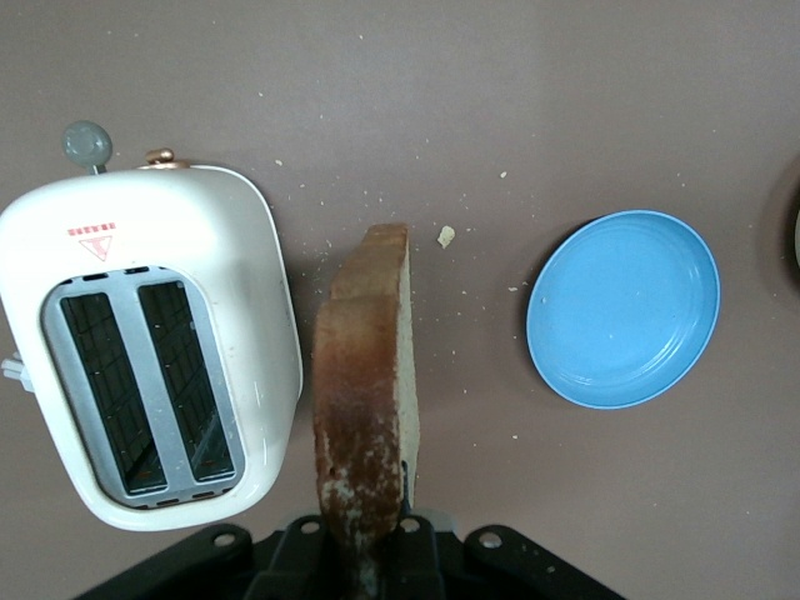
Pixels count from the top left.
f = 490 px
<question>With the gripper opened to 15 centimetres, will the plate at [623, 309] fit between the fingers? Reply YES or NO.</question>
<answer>NO</answer>
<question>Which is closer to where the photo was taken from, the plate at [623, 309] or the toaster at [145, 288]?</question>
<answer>The toaster</answer>
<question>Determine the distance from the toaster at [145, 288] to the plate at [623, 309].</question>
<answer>~42.1 centimetres</answer>
